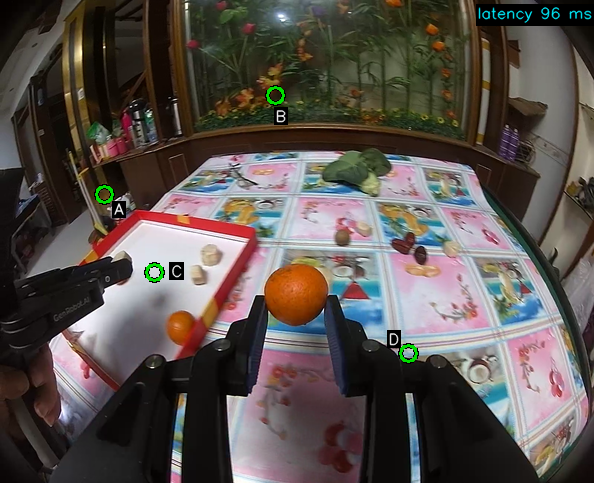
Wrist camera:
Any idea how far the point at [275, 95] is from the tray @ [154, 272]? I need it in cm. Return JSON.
{"estimate_cm": 117.1}

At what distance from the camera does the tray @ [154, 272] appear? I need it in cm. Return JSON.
{"estimate_cm": 26.4}

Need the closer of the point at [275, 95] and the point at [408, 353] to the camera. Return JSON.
{"estimate": "point at [408, 353]"}

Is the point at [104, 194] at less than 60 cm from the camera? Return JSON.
{"estimate": false}

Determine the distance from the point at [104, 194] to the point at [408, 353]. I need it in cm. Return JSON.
{"estimate_cm": 226.7}

